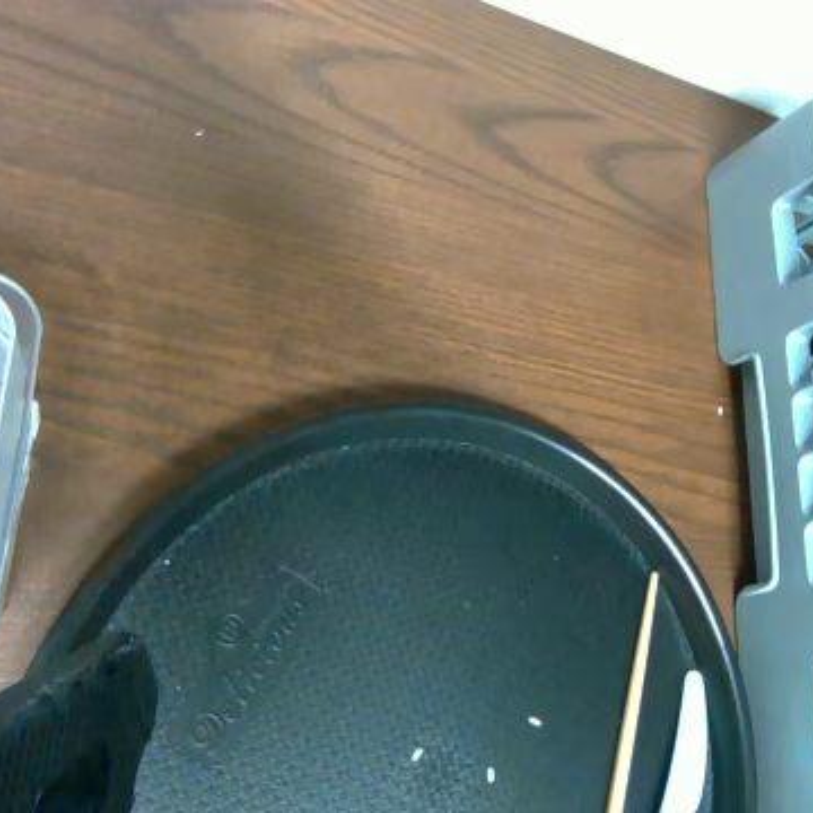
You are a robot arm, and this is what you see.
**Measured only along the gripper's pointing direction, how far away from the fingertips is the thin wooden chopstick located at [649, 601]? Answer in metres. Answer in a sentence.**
The approach depth from the fingertips to the thin wooden chopstick located at [649, 601] is about 0.260 m.

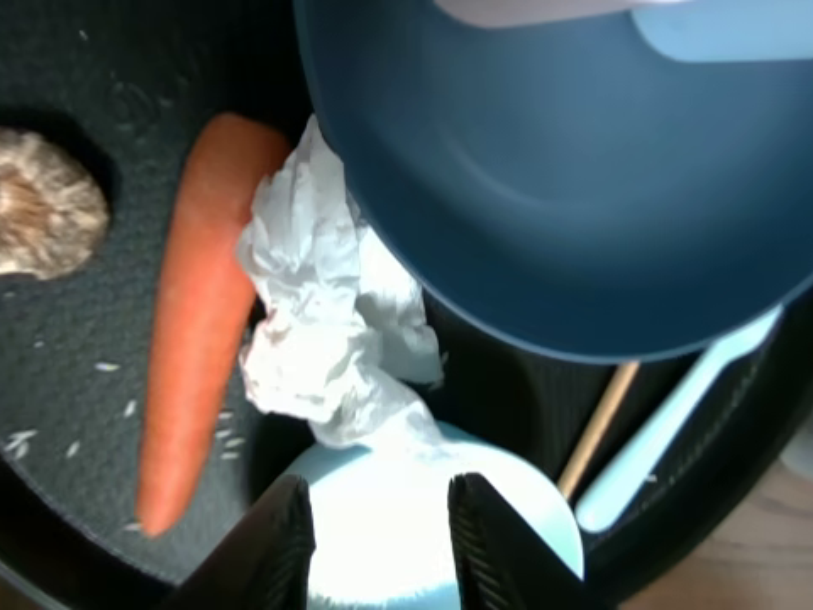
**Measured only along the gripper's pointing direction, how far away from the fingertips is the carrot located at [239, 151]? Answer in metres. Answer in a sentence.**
The approach depth from the fingertips to the carrot located at [239, 151] is about 0.078 m.

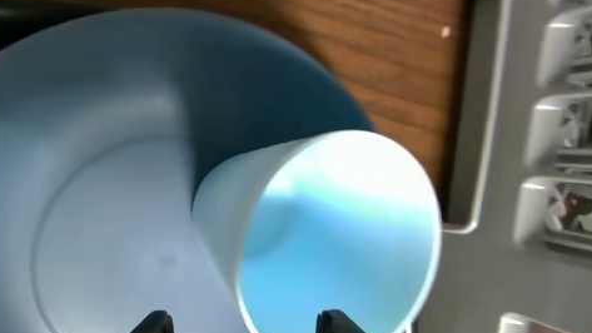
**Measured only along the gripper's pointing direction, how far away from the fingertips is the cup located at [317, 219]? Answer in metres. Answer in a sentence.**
The approach depth from the fingertips to the cup located at [317, 219] is about 0.083 m.

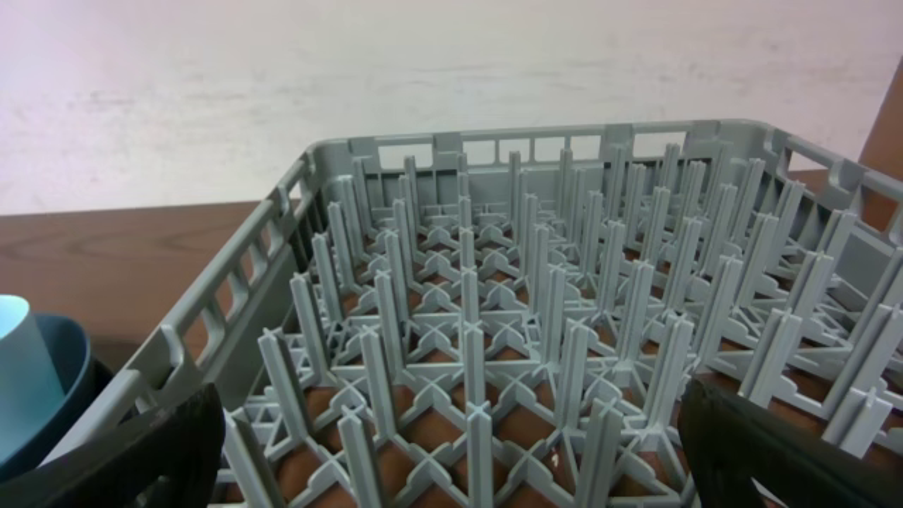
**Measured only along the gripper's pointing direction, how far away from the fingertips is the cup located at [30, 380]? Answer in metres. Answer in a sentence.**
The approach depth from the fingertips to the cup located at [30, 380] is about 0.147 m.

